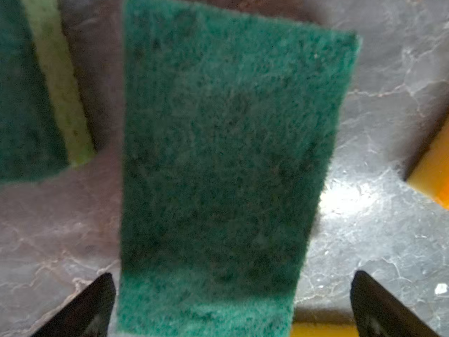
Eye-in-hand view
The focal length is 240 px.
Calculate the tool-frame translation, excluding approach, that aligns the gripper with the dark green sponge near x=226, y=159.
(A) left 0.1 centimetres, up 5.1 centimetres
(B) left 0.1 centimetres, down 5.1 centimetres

A

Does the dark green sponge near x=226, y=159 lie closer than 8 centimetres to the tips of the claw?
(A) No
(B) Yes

B

